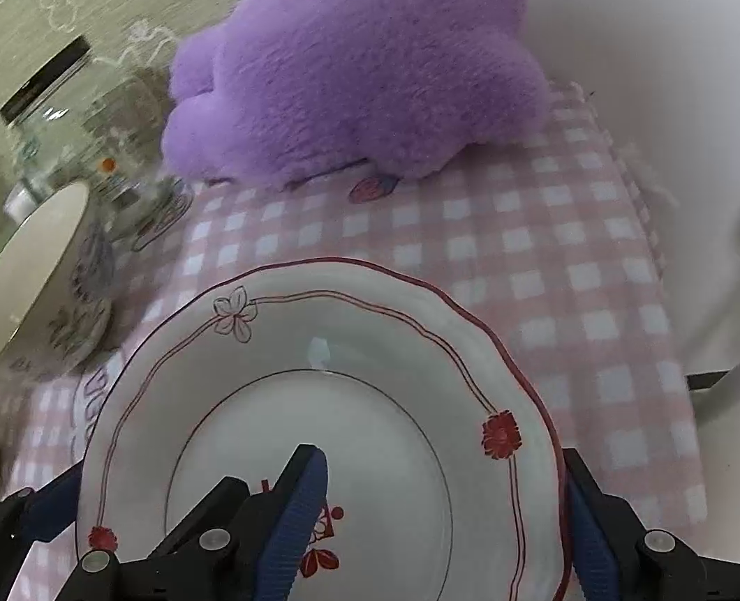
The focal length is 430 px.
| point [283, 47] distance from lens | 181 mm |
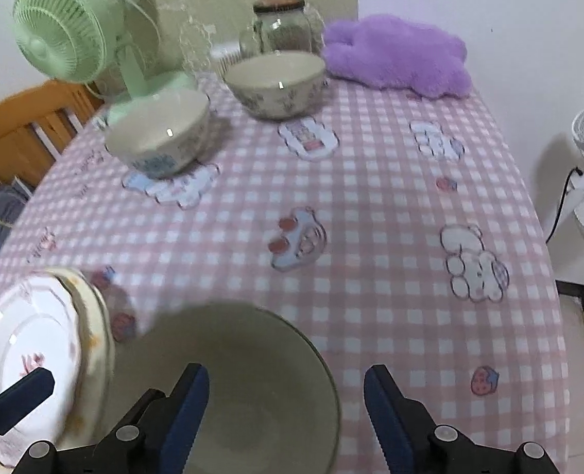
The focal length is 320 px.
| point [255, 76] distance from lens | 389 mm |
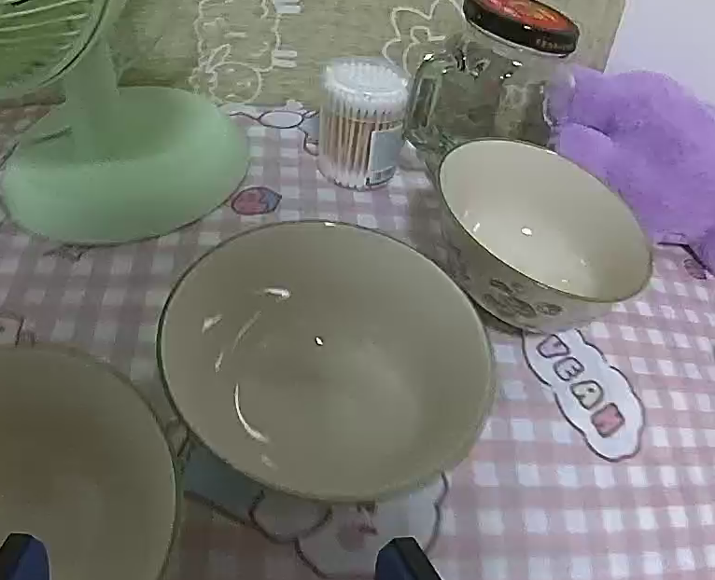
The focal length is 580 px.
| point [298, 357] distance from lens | 250 mm |
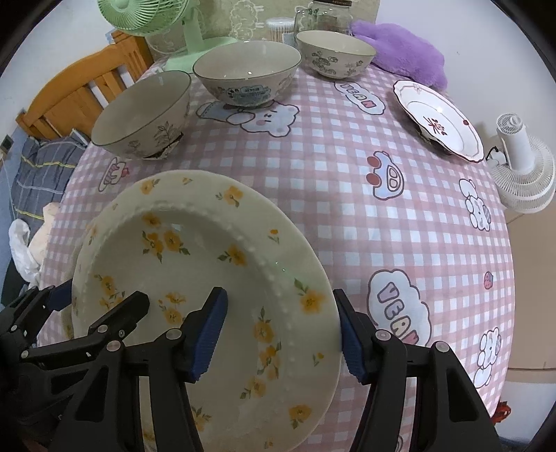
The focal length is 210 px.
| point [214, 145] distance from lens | 218 mm |
